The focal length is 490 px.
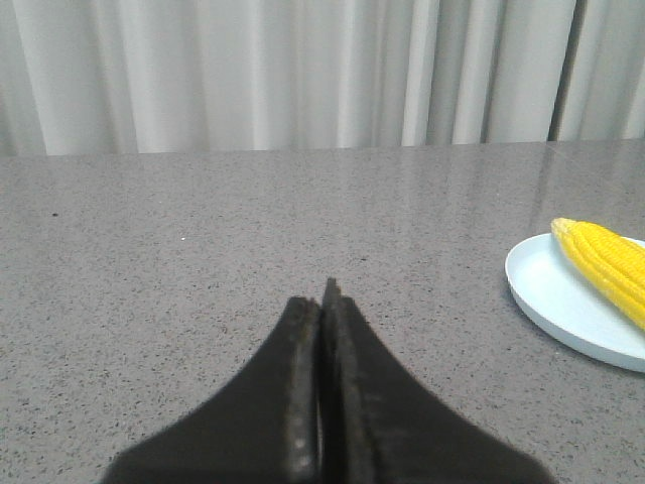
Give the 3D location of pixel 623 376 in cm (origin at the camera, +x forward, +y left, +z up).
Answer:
(34.2, -20.6, -10.8)

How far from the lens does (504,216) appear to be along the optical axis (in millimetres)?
565

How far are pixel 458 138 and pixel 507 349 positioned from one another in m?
0.505

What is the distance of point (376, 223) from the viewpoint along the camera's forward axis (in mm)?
548

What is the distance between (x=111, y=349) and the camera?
366 mm

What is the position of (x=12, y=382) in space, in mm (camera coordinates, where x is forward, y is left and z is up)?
(336, 210, -110)

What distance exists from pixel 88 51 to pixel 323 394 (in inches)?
29.38

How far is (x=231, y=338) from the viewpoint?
377 millimetres

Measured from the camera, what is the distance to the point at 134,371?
346mm

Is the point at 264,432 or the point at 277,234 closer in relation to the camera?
the point at 264,432

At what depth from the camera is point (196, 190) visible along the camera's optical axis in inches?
24.88

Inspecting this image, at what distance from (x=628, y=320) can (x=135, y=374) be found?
374mm

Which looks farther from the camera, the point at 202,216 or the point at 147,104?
the point at 147,104

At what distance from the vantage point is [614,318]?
395 mm

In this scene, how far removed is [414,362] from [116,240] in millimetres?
331

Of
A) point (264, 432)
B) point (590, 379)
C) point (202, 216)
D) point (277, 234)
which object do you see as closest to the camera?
point (264, 432)

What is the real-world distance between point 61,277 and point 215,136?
1.256ft

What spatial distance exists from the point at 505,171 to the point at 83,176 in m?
0.580

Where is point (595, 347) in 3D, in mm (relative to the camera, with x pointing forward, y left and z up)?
(345, -188, -88)

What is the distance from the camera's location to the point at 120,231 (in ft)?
1.743

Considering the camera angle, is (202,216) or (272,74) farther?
(272,74)

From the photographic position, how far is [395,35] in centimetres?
73.6

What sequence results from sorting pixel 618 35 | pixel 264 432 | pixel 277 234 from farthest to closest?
pixel 618 35 > pixel 277 234 > pixel 264 432
